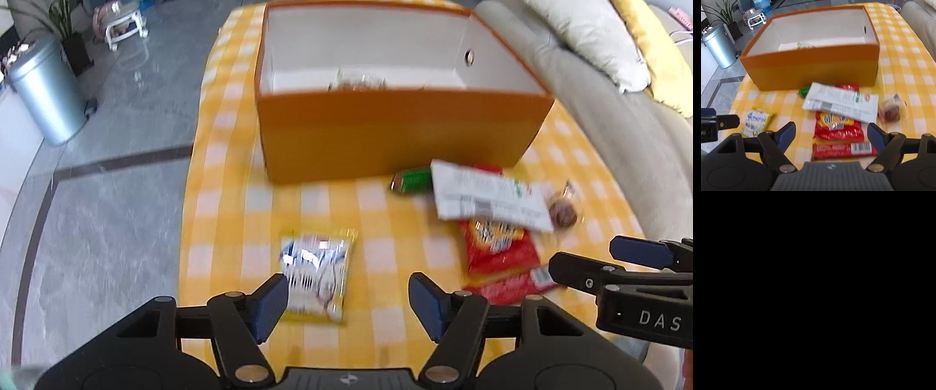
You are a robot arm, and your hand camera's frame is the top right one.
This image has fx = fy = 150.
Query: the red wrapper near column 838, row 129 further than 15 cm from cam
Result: Yes
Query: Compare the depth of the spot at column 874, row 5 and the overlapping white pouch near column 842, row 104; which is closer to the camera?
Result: The overlapping white pouch near column 842, row 104
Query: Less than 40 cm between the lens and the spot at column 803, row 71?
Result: Yes
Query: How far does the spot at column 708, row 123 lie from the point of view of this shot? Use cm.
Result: 13.5 cm
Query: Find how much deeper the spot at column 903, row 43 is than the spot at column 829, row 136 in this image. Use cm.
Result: 13.8 cm
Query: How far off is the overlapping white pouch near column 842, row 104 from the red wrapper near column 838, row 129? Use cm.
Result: 4.4 cm
